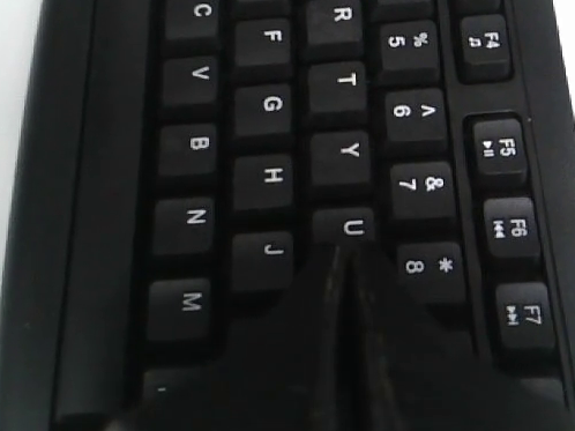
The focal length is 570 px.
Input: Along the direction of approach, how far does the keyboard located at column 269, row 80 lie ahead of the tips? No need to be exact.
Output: 43 mm.
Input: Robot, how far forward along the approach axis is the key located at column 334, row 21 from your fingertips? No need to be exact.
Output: 50 mm.
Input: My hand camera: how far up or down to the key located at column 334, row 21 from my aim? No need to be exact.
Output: Up by 54 mm.
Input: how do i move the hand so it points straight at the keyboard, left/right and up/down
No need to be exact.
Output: Left by 19 mm, up by 40 mm.
